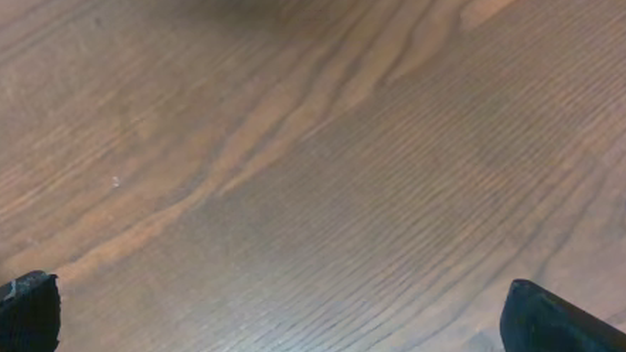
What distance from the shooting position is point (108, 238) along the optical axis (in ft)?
1.14

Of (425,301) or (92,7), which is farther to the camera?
(92,7)

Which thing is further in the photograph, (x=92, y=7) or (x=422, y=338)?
(x=92, y=7)

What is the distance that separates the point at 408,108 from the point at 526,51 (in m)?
0.10

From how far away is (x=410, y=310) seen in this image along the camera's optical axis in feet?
1.11

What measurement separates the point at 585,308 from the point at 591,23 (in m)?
0.21

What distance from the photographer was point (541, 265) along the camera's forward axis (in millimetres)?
338

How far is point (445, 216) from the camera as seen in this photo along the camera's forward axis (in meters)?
0.34

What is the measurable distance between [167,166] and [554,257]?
0.29m

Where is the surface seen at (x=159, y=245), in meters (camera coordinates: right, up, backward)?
(-0.117, -0.053, -0.345)

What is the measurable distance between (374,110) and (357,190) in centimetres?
6.1

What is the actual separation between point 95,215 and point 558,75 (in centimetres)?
36.5

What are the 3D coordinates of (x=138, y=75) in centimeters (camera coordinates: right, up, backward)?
(-14.1, 8.1, -35.6)

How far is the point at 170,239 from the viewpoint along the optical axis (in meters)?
0.34

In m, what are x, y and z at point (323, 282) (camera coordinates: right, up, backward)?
(0.007, -0.076, -0.340)

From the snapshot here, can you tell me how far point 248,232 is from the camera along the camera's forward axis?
34.4 centimetres

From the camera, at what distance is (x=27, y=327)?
0.09m

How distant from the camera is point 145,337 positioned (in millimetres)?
340

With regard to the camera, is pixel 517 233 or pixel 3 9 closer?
pixel 517 233

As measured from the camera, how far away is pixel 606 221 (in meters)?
0.34

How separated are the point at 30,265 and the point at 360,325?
25.7 cm
